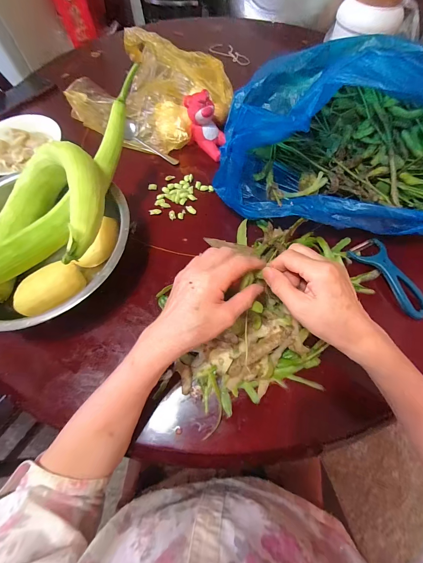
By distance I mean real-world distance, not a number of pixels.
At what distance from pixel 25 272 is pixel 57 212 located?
0.102 metres

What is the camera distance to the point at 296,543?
24.2cm

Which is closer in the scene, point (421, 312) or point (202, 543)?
point (202, 543)

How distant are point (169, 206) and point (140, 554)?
460 mm

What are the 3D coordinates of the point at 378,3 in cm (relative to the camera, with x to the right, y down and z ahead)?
(35.6, -59.7, 52.2)

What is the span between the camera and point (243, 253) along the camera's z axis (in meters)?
0.434

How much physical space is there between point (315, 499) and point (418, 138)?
2.174 feet

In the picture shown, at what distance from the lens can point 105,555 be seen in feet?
0.842

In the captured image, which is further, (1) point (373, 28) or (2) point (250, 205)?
(1) point (373, 28)

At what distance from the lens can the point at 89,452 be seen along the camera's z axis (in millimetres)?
291

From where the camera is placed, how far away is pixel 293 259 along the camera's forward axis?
27.8cm

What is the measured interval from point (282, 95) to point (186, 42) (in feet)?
2.274

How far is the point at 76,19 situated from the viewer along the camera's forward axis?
1.204 m

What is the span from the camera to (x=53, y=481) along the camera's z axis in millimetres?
292

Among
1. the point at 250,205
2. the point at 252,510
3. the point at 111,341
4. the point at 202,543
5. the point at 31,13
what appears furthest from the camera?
the point at 31,13

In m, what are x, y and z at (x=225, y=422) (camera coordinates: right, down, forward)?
(0.019, 0.185, 0.351)

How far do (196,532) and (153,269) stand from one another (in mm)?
333

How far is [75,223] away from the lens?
32.4cm

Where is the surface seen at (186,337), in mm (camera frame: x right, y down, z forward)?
(-26, 56, 269)

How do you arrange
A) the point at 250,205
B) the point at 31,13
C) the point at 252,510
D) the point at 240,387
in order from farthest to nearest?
the point at 31,13 → the point at 250,205 → the point at 240,387 → the point at 252,510

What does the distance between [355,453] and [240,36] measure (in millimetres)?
1592

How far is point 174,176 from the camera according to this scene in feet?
1.709

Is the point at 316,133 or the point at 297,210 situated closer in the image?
the point at 297,210
